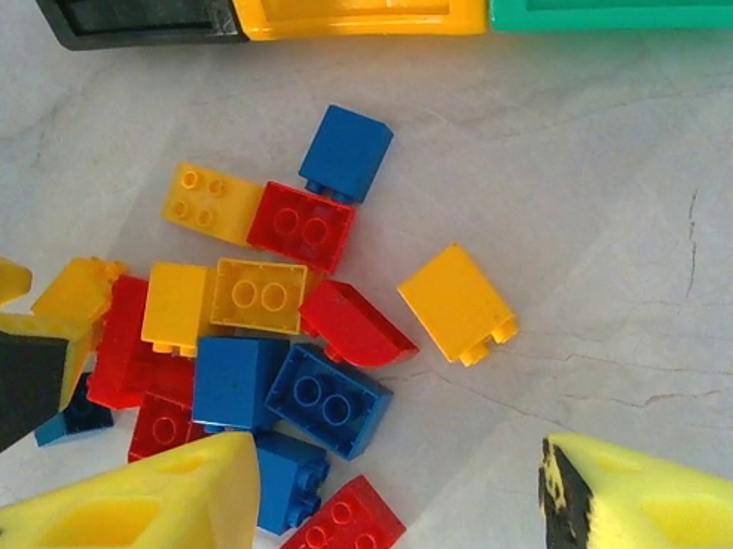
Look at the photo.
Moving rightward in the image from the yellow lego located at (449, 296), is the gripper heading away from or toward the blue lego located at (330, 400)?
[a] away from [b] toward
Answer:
[a]
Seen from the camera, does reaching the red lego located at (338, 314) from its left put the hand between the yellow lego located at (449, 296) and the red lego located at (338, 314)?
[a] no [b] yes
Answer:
[a]
